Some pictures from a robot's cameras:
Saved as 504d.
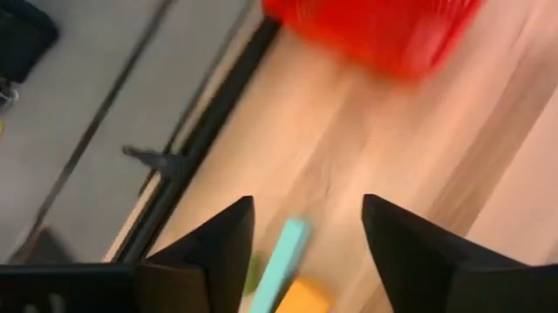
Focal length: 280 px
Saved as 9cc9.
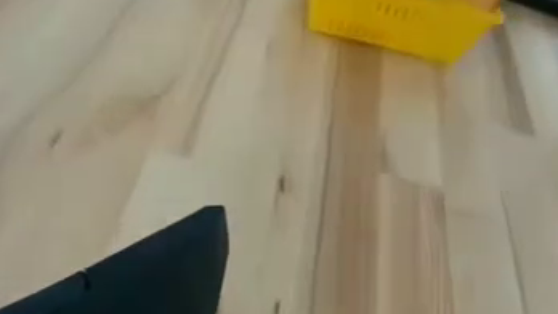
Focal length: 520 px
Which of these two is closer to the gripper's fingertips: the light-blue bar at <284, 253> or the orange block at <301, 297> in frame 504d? light-blue bar
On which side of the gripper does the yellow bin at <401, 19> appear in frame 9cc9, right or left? right
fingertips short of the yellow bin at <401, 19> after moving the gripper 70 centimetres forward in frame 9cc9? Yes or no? no
